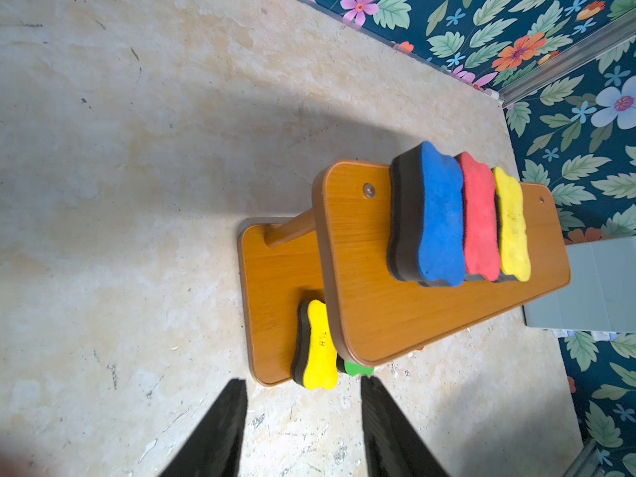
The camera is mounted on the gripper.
* **tool tip to the yellow eraser at x=514, y=245 along axis:** 3.6 in
* **claw alignment to the yellow eraser at x=514, y=245:** 5.3 in to the right, 0.2 in up
